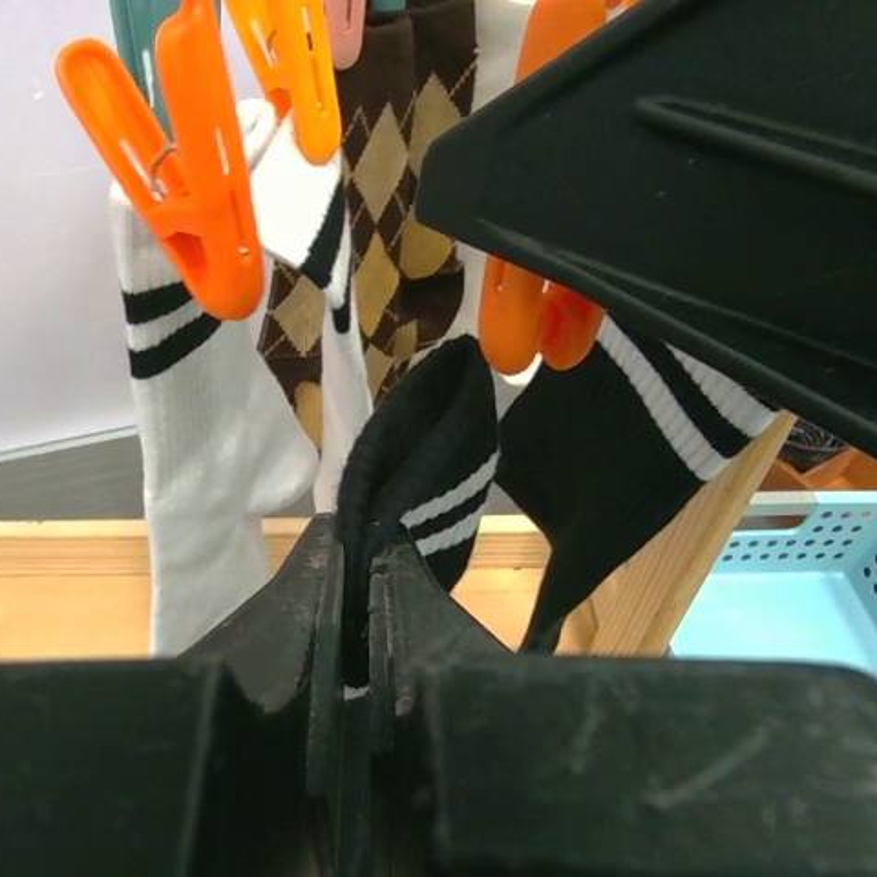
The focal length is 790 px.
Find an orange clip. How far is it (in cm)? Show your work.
Pixel: (284, 35)
Opposite edges: (262, 86), (331, 63)
Span in pixels = √((331 − 262)² + (86 − 63)²) = 73 px
Real span ≈ 2.0 cm
Depth = focal length × real span / span in pixels = 790 × 2.0 / 73 = 21.6 cm
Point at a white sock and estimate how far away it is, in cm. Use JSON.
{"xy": [229, 461], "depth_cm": 25.0}
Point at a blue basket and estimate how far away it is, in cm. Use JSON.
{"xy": [832, 592], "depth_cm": 60.3}
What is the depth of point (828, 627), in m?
0.581
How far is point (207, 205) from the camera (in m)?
0.151
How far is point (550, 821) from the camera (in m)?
0.030
